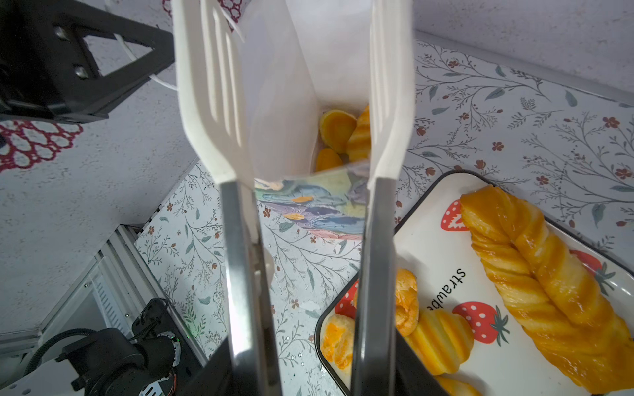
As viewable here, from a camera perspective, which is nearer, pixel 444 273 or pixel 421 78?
pixel 444 273

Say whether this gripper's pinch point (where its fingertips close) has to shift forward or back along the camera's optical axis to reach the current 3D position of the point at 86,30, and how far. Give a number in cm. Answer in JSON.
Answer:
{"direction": "forward", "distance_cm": 6.1}

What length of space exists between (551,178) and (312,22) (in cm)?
39.7

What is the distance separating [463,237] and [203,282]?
46.4 centimetres

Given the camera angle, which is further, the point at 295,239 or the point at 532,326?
the point at 295,239

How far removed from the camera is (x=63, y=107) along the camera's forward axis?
141 millimetres

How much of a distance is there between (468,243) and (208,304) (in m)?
0.456

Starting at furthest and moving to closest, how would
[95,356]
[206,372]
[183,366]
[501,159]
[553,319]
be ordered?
[183,366], [501,159], [95,356], [553,319], [206,372]

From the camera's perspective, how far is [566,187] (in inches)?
12.62

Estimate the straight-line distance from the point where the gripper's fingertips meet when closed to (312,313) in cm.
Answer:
29.9

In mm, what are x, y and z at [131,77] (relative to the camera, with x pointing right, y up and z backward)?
(-133, 78, -160)

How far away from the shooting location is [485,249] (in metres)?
0.293

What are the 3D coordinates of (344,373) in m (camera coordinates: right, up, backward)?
(0.042, -0.240, -0.313)

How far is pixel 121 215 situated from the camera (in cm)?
53.3

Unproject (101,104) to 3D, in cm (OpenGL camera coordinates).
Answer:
(-15.3, 5.9, -15.9)

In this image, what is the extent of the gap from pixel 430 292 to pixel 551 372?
0.480ft

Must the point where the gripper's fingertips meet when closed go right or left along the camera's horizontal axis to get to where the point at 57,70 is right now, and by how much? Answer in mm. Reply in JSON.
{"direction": "left", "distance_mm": 157}

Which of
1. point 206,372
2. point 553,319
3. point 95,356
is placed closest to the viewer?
point 206,372

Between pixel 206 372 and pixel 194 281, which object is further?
pixel 194 281

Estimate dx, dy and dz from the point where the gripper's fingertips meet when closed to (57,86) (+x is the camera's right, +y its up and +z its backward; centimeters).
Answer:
(-15.7, 11.2, -4.2)

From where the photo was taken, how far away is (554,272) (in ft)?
0.865

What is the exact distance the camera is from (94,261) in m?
0.525

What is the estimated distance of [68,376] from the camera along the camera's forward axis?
10.25 inches

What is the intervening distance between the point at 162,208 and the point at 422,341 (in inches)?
22.25

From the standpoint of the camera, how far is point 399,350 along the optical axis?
0.235ft

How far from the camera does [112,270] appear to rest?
499 mm

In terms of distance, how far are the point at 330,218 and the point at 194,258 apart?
0.346 metres
